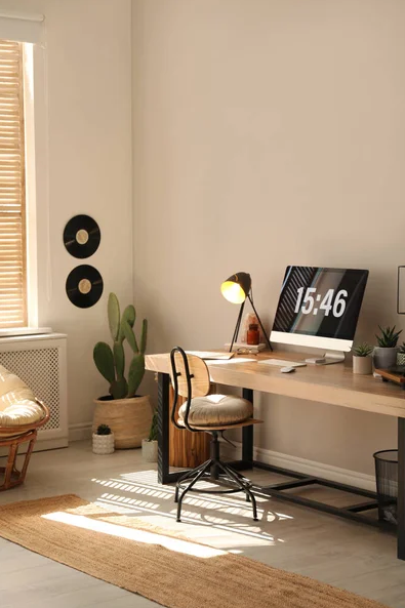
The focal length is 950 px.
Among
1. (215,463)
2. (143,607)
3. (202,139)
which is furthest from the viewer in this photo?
(202,139)

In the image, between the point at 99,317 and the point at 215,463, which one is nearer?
the point at 215,463

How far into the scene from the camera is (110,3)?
6486 mm

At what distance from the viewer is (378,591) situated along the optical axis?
11.9 feet

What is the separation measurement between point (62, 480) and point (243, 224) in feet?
6.03

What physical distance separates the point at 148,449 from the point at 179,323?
0.93 metres

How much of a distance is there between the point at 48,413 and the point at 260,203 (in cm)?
172

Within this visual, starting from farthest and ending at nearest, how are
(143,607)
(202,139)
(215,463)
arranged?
1. (202,139)
2. (215,463)
3. (143,607)

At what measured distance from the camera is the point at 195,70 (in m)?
6.03

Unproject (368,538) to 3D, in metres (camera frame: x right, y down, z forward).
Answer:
(0.75, 1.06, 4.30)

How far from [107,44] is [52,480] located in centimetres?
299

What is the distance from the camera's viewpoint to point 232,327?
19.1ft

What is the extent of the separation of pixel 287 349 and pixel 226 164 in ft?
4.02

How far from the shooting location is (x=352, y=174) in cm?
497

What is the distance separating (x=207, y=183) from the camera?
5.97 meters

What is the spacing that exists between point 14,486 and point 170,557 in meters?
1.53

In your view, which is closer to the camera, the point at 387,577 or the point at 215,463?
the point at 387,577

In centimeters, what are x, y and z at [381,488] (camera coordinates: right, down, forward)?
(85, 87, 450)

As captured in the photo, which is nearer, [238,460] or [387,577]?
[387,577]

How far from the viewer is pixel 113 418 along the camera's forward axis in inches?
244

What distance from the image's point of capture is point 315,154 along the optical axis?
17.0ft

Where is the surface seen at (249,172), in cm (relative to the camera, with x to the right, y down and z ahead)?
(28, -78, 563)

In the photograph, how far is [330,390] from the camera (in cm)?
418
